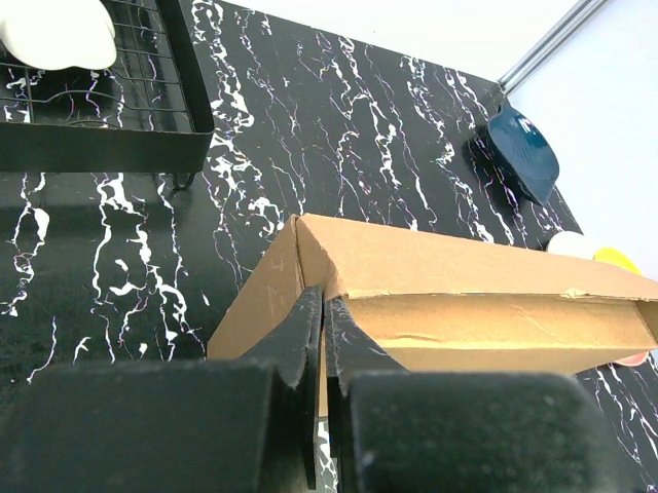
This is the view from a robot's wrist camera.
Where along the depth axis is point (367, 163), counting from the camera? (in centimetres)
50.2 centimetres.
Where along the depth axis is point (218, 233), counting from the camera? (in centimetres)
36.0 centimetres.
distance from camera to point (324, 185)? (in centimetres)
44.9 centimetres.
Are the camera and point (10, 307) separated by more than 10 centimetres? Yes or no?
Yes.
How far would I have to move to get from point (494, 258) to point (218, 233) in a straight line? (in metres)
0.243 metres.
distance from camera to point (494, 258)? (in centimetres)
20.2 centimetres.
